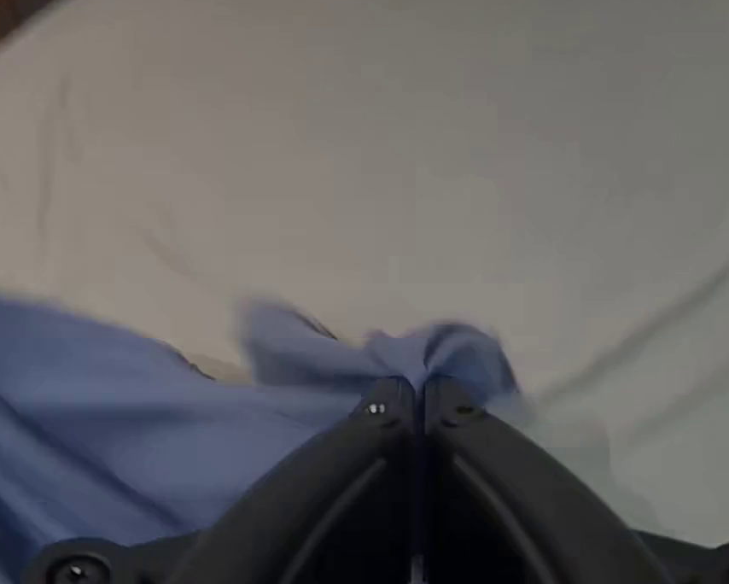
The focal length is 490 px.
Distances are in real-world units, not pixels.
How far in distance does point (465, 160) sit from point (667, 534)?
339mm

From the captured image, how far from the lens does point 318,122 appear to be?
484 mm

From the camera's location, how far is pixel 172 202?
1.499ft

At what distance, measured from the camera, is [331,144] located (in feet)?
1.515

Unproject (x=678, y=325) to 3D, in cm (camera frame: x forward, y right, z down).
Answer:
(30.0, 21.9, 3.5)

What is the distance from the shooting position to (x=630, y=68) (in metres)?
0.449

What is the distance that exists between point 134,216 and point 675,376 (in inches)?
19.34

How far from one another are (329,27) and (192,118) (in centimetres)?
23.2

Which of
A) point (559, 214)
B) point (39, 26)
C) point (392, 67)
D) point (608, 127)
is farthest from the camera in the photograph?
point (39, 26)

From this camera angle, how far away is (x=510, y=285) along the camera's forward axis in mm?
346

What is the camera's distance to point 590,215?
1.186ft

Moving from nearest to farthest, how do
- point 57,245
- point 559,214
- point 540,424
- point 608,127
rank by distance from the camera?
point 540,424, point 559,214, point 608,127, point 57,245

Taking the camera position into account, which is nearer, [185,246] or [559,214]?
[559,214]

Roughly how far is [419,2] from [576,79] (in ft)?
0.932

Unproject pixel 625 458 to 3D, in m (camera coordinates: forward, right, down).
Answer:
(0.268, 0.156, 0.112)

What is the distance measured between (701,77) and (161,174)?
2.025 feet

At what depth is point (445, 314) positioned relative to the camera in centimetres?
34.5

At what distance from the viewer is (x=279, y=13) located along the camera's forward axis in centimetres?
65.2

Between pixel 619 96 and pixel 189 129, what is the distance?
48.4 cm

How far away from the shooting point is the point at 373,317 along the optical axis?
355 mm

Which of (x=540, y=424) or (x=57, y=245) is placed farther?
(x=57, y=245)

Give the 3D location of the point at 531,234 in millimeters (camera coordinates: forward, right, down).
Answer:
(365, 131, -42)

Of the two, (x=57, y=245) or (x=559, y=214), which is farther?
(x=57, y=245)
